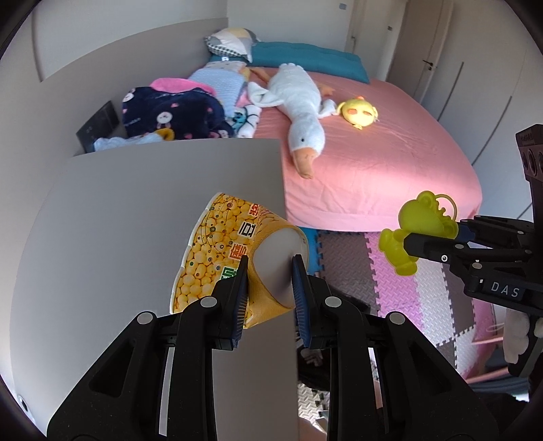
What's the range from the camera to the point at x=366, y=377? Its depth is about 41mm.
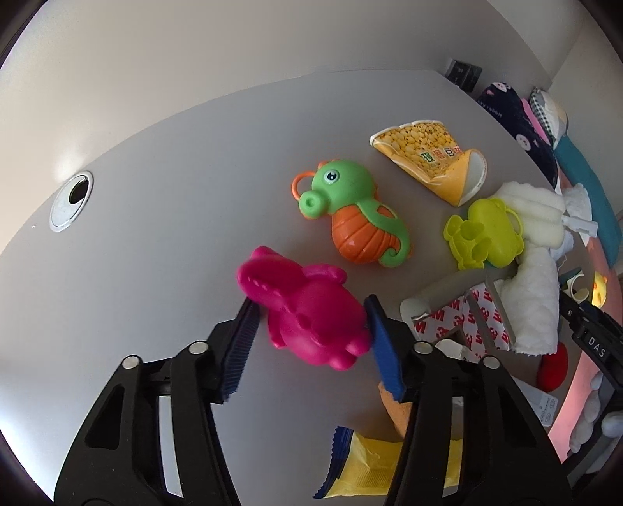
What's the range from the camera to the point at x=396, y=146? Its depth is about 172mm.
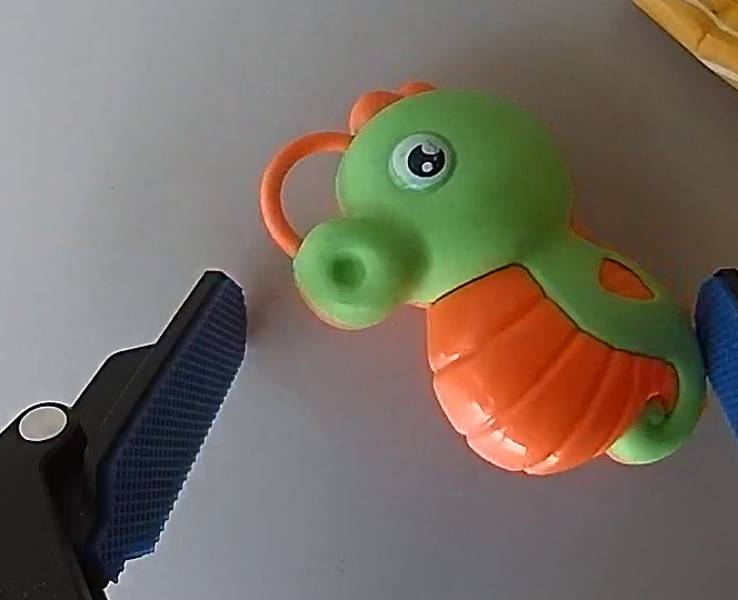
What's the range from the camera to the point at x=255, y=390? Its depth is about 126mm.
